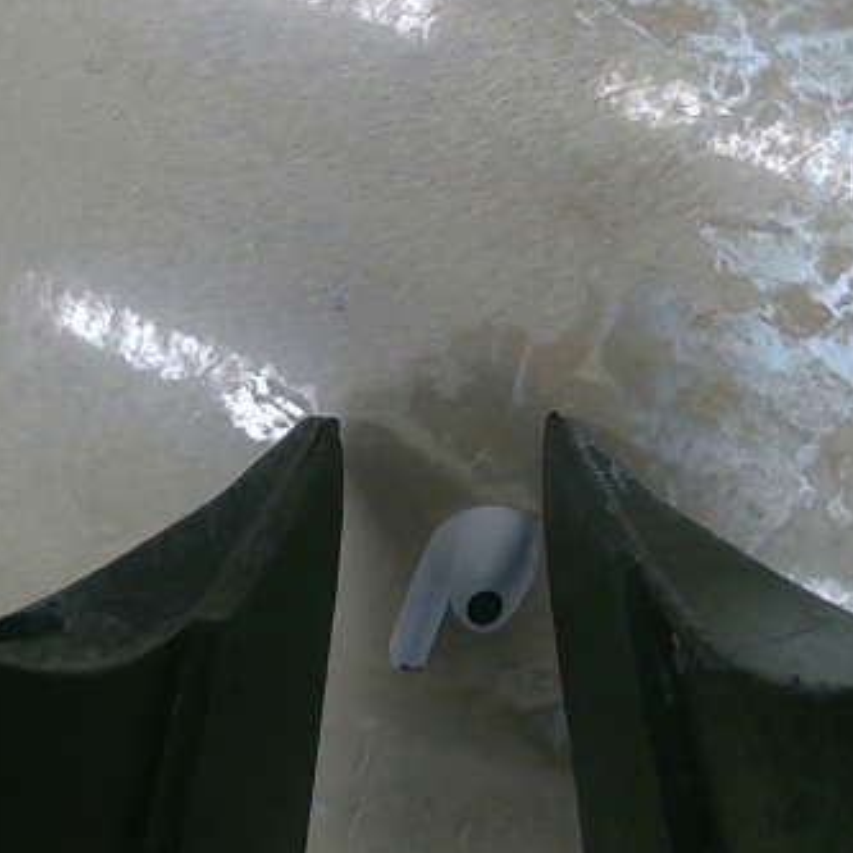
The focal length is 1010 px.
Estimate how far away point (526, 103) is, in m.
0.147
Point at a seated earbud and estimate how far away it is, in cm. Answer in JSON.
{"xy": [477, 562], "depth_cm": 15.5}
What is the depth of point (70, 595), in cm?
8.3
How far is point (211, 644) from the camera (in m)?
0.071
